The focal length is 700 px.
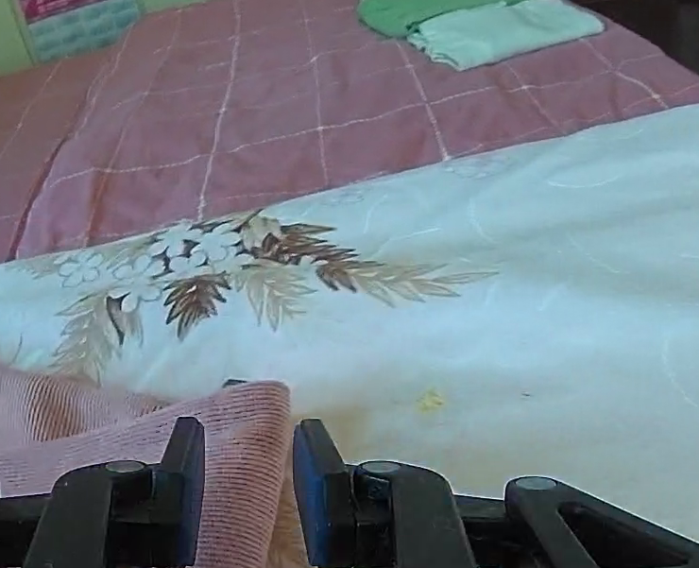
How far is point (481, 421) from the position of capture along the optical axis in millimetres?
196

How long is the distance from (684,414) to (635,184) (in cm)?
12.1

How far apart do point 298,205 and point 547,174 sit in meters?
0.109

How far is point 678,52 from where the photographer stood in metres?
2.275

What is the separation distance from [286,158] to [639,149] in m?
0.661

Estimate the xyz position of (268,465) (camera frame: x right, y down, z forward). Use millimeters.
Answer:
(-18, 42, 161)

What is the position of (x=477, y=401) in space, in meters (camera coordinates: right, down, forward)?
(0.037, 0.034, 0.202)

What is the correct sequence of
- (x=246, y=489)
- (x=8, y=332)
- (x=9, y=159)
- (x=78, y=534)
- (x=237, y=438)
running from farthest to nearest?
(x=9, y=159) → (x=8, y=332) → (x=237, y=438) → (x=246, y=489) → (x=78, y=534)

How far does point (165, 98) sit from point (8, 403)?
1015 millimetres

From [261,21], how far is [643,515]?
146.4cm

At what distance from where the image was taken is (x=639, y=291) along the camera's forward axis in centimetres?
22.4

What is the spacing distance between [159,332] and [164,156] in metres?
0.773

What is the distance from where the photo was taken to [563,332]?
217 mm

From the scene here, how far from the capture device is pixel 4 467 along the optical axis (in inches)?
7.82

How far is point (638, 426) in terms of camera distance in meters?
0.183

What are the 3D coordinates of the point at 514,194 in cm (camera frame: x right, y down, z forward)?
(6.8, -3.6, 28.3)

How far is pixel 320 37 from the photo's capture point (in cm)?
128.9

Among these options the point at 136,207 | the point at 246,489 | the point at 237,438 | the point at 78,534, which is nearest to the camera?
the point at 78,534

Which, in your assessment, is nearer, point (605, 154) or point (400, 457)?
point (400, 457)

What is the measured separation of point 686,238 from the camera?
240mm

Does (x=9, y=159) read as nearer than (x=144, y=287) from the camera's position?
No

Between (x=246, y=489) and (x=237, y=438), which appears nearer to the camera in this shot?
(x=246, y=489)

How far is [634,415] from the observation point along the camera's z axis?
0.610 feet
